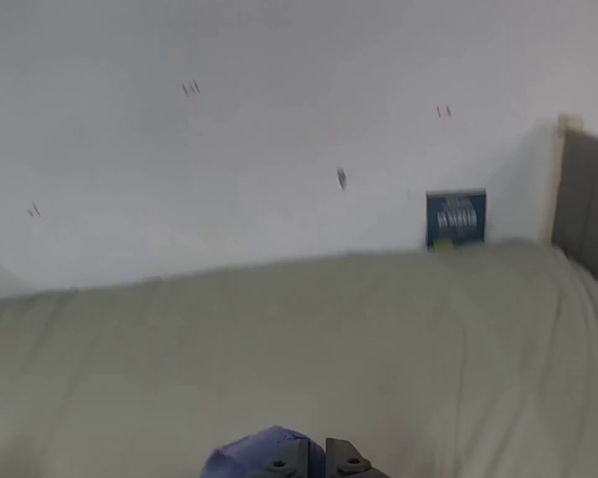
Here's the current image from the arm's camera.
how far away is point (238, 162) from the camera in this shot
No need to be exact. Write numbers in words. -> Eighty-eight centimetres
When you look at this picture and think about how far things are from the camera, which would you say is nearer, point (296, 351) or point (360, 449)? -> Point (360, 449)
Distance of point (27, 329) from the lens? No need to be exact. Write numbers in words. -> Seventy-eight centimetres
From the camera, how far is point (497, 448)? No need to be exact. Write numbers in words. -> Thirty-four centimetres
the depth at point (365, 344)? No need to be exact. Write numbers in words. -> Fifty-seven centimetres
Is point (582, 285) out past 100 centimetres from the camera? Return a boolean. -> False
